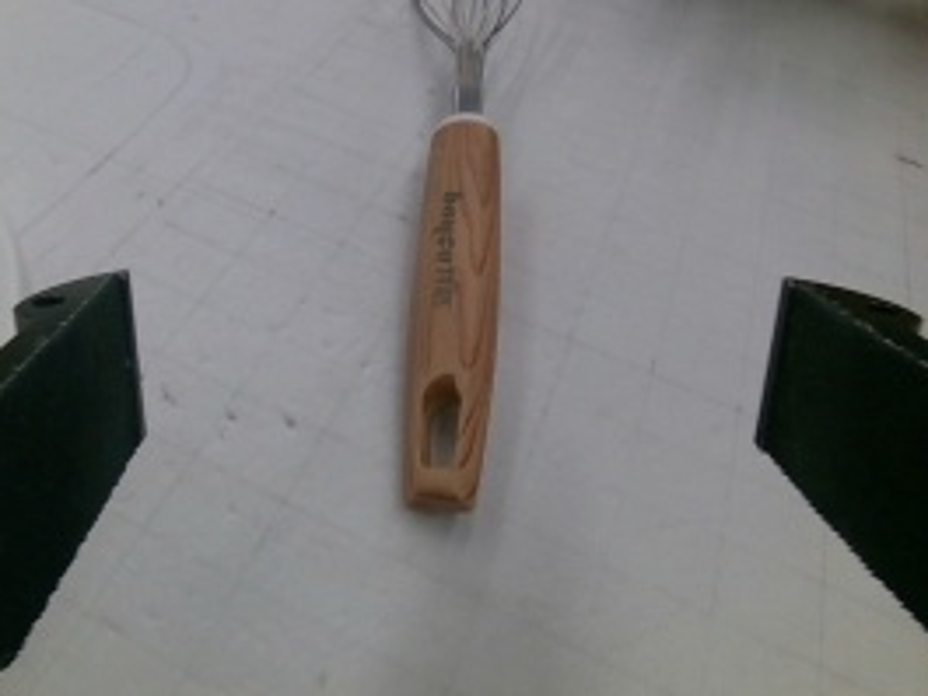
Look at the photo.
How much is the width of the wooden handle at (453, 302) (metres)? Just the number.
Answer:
0.022
